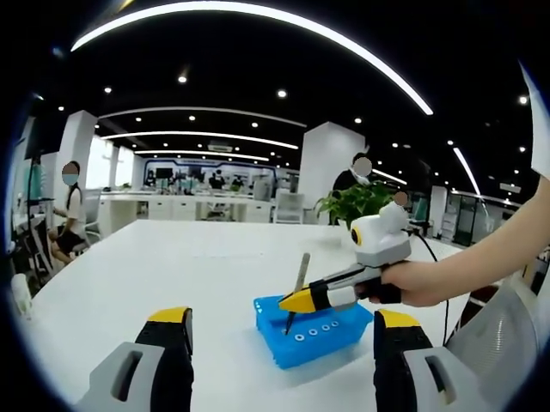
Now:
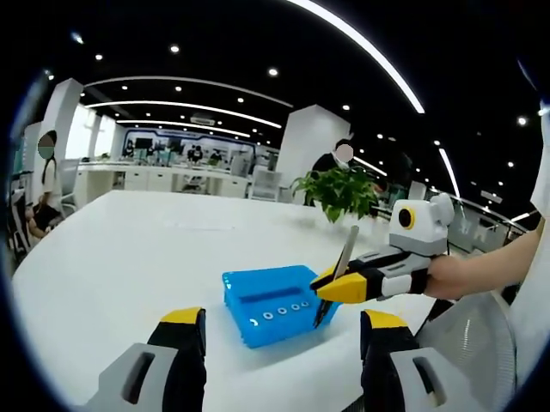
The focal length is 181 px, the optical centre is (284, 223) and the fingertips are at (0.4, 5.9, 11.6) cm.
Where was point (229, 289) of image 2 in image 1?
[260, 314]
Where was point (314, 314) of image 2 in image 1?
[343, 333]
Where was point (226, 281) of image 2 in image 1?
[257, 306]
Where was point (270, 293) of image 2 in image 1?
[301, 316]
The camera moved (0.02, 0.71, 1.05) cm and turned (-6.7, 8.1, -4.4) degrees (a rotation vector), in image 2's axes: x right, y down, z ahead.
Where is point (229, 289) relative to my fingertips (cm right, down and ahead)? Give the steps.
In image 1: (260, 314)
Lens distortion: small
Corrected for the turn = (260, 314) rotated by (6.7, -8.1, 4.4) degrees = (229, 288)
Shift in y = 288 - 289 = -1 px, too small to triangulate
Depth by eye ~ 23.0 cm
Right of the camera ~ -7.7 cm
Down from the camera ~ 9.1 cm
From the fingertips = (right, down, depth) - fingertips = (-7.7, 9.1, 23.0) - (0.4, 5.9, 11.6) = (-8.1, 3.2, 11.4) cm
Between the fingers? no
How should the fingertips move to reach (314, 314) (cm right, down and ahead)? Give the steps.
In image 1: (343, 333)
Lens distortion: too large to triangulate
Depth by eye ~ 23.3 cm
Right of the camera ~ 4.2 cm
Down from the camera ~ 13.0 cm
From the fingertips = (right, down, depth) - fingertips = (4.2, 13.0, 23.3) - (0.4, 5.9, 11.6) = (3.8, 7.1, 11.7) cm
Between the fingers? no
